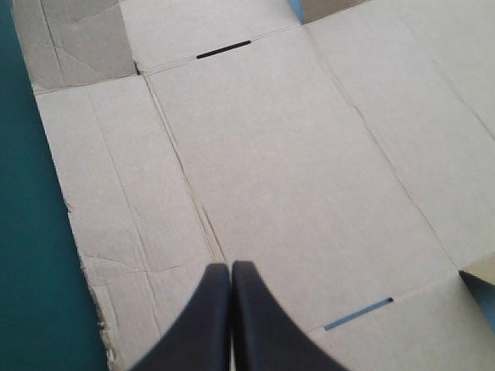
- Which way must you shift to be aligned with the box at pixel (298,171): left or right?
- Hmm, right.
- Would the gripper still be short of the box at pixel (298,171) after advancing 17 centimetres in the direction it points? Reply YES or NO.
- YES.
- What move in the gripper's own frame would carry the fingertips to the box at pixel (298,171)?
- Move the gripper 6.6 centimetres right, 5.2 centimetres down and 25.4 centimetres forward.
